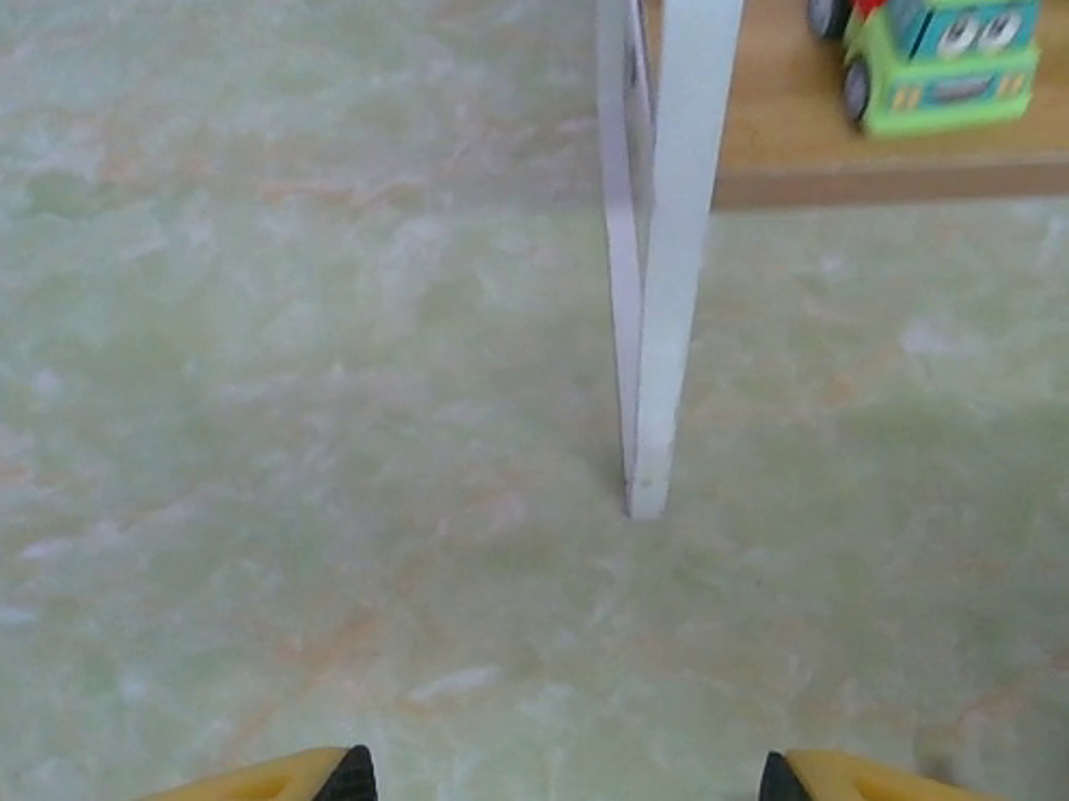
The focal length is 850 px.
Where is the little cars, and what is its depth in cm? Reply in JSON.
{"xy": [929, 44], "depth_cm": 14.3}
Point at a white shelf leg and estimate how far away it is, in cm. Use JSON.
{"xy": [657, 236], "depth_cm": 16.9}
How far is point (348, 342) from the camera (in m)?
0.336
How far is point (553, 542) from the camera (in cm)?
29.9
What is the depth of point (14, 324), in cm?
34.4
